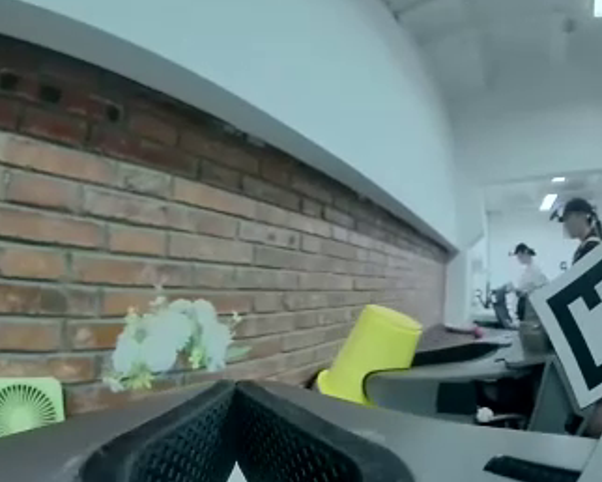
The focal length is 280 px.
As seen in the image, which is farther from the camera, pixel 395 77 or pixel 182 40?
pixel 395 77

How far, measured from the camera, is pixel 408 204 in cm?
126.6

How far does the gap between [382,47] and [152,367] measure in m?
1.534

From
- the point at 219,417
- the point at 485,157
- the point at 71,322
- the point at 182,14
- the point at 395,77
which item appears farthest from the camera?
the point at 485,157

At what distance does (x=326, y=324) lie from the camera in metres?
0.956

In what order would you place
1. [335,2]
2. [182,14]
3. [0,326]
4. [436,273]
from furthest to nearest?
[436,273]
[335,2]
[182,14]
[0,326]

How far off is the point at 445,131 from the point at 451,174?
0.386m

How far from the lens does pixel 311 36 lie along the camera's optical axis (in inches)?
28.01

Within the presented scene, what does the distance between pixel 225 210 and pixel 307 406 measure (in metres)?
0.581

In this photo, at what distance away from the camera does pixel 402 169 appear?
1.232 metres

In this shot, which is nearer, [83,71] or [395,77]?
[83,71]

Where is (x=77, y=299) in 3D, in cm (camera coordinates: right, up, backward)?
(-35.7, -9.9, -36.2)

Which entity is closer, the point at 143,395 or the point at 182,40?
the point at 182,40

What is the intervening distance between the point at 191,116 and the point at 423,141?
145.4 cm

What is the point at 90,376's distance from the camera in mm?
367

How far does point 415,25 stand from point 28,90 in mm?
2648

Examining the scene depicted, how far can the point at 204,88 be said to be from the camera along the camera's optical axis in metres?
0.456

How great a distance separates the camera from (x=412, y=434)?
0.072m

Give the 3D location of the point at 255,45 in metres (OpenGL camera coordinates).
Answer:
(-0.078, 0.412, -0.525)

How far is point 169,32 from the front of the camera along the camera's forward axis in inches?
14.37

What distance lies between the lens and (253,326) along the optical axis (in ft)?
2.246

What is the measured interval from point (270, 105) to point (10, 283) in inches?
22.60

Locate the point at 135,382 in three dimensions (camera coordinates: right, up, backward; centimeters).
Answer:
(-17.8, -16.2, -26.0)
